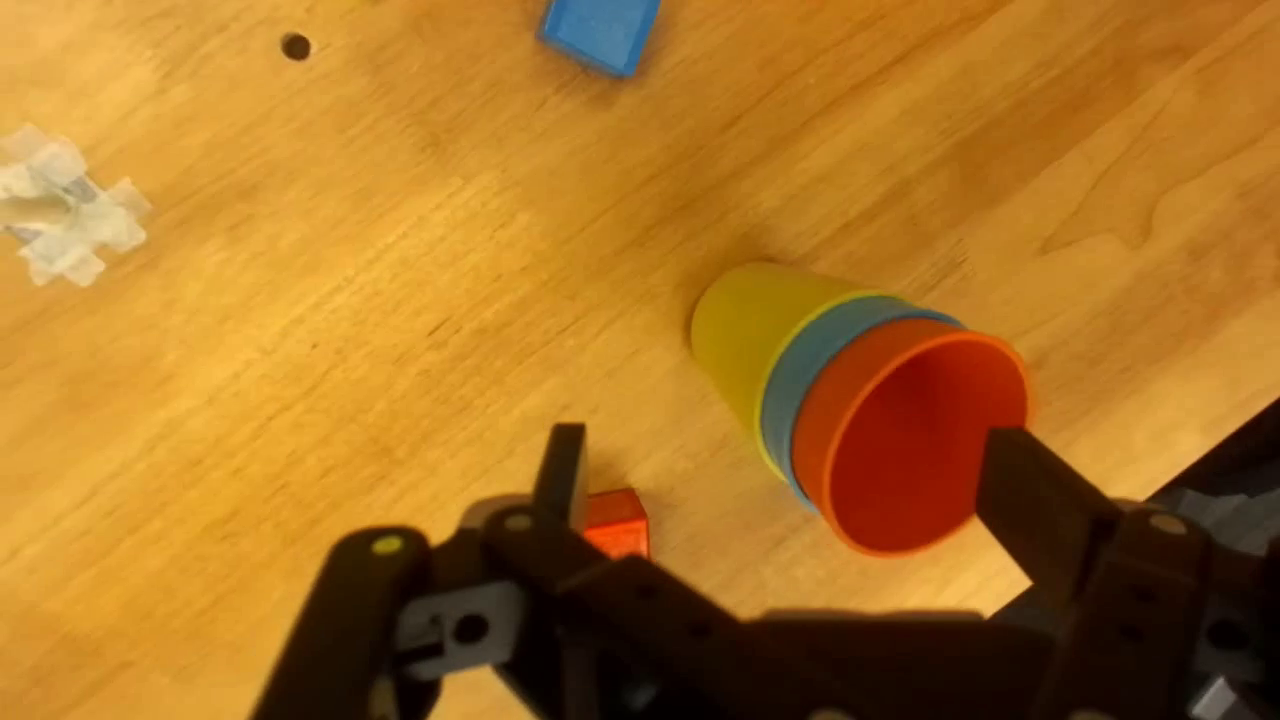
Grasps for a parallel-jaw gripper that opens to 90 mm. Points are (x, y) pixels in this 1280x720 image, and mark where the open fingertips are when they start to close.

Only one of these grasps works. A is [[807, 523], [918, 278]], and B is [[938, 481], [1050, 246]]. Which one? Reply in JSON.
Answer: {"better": "A", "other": "slips"}

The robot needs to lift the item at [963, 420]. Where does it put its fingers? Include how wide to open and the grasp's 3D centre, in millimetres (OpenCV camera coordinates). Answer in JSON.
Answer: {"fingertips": [[783, 511], [959, 290]], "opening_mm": 90, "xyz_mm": [73, 13, 236]}

